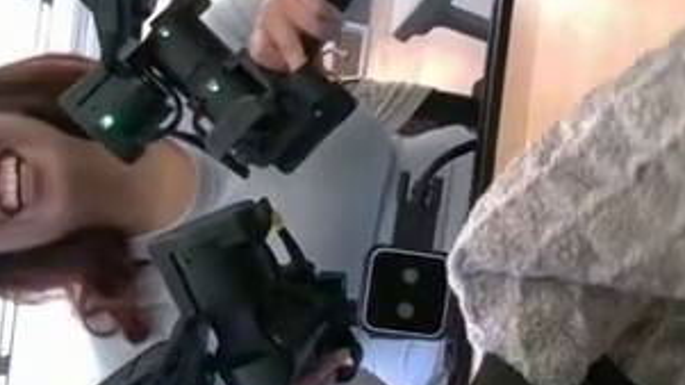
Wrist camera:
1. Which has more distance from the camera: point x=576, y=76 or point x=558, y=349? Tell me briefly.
Point x=576, y=76, I'd say.
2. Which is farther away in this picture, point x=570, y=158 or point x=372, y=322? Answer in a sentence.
That's point x=372, y=322.
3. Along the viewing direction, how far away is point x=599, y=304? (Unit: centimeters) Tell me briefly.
8.9 centimeters.
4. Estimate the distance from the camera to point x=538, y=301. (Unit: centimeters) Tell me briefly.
9.0 centimeters, roughly.
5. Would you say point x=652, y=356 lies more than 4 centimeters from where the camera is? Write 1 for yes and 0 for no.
1
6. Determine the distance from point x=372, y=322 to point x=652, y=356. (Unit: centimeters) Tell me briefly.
About 29.5 centimeters.
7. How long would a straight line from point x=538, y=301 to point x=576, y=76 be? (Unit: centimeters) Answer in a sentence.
It comes to 19.3 centimeters.
